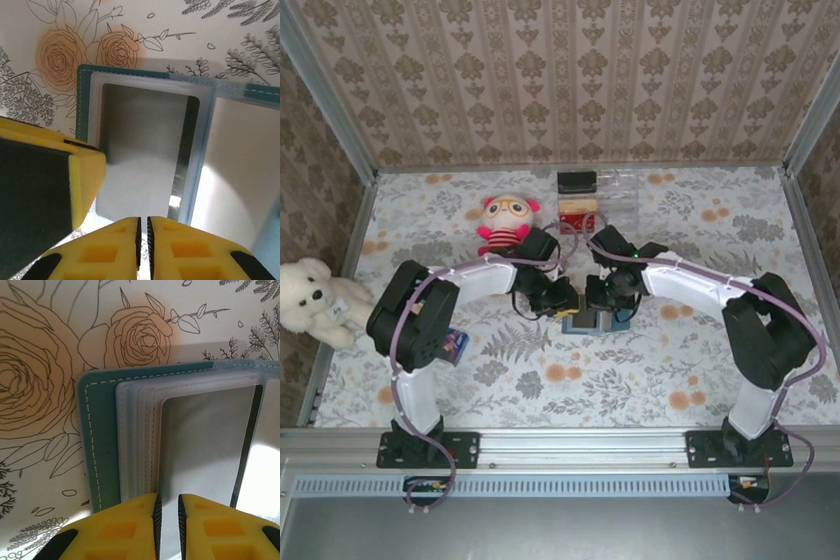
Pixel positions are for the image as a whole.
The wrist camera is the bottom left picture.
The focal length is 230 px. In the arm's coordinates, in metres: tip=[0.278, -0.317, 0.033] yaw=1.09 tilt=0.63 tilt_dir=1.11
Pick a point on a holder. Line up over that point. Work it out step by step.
Holder: at (101, 449)
Spot straight below the gripper: (166, 500)
Error right in the image ≈ -0.021 m
Error up in the image ≈ 0.026 m
Image right, in the arm's axes = (cos(yaw), sin(yaw)) = (cos(1.09), sin(1.09)) = (0.462, 0.887)
Image up, in the arm's axes = (-sin(yaw), cos(yaw)) = (-0.887, 0.462)
Move = error right * image right + error up * image up = -0.021 * (0.462, 0.887) + 0.026 * (-0.887, 0.462) = (-0.033, -0.007) m
Goal = tip + move = (0.278, -0.317) + (-0.033, -0.007) = (0.245, -0.324) m
Distance to move = sqrt((-0.033)^2 + (-0.007)^2) = 0.034 m
Lined up already (within 0.02 m)? 0.034 >= 0.02, so no
